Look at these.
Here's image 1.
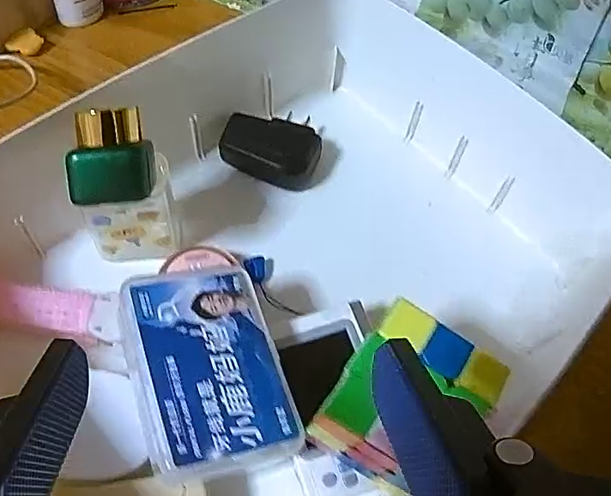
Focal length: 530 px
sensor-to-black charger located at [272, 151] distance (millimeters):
308
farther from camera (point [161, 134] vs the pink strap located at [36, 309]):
point [161, 134]
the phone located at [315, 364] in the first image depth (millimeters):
240
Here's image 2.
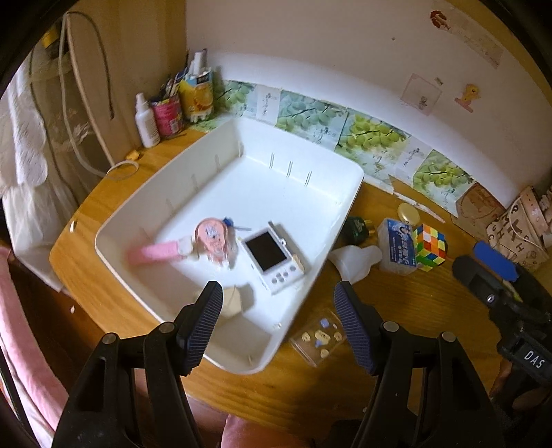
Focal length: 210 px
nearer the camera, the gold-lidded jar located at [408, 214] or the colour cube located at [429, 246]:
colour cube
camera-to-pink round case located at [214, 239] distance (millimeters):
283
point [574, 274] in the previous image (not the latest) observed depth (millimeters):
298
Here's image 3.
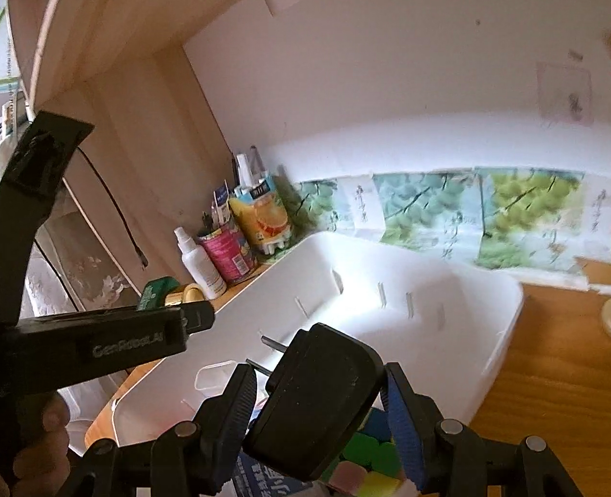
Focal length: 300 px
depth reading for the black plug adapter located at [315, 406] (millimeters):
90
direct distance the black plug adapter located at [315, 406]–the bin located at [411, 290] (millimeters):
227
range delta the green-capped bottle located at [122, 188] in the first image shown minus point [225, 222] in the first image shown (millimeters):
-85
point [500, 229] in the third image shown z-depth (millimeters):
357
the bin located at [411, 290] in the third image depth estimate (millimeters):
290
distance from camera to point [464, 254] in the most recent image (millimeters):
355
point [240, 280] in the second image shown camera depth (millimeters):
275
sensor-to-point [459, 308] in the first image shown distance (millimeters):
291
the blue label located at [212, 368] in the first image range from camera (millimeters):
202
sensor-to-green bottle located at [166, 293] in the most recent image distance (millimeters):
183
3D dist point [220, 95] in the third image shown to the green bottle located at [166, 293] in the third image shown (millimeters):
436
